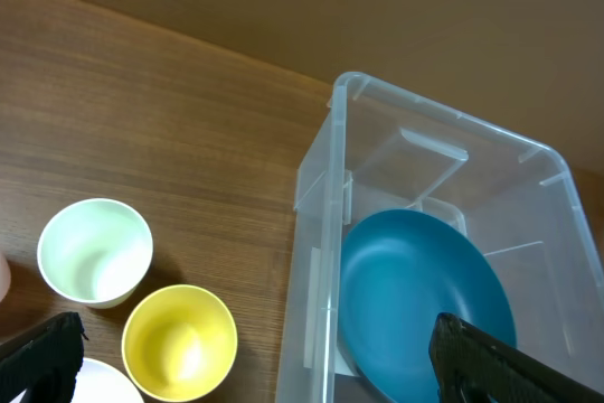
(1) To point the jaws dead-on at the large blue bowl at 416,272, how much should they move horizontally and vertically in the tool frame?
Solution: It's 177 millimetres right and 179 millimetres down.
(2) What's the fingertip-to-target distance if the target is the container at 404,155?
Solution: I'd put it at 365 millimetres.
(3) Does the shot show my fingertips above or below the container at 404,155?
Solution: The fingertips appear below the container at 404,155 in the shot.
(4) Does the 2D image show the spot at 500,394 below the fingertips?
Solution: Yes.
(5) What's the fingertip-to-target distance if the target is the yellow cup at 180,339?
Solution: I'd put it at 245 millimetres.
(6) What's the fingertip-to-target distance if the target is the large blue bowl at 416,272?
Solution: I'd put it at 363 millimetres.
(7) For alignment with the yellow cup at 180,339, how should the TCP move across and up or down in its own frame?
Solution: Move 69 millimetres left and 173 millimetres down.
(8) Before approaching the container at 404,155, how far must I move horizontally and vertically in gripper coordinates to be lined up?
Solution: It's 163 millimetres right and 60 millimetres down.
